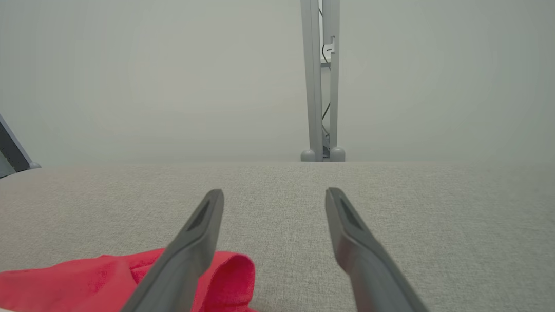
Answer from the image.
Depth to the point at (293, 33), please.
21.9 inches.
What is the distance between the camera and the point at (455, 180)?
12.1 inches.
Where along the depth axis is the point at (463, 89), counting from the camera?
21.7 inches.
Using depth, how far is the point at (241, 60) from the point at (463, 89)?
19.2 inches.
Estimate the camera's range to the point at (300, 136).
26.4 inches.
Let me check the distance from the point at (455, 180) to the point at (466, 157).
15.6 inches.
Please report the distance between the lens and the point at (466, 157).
24.4 inches.
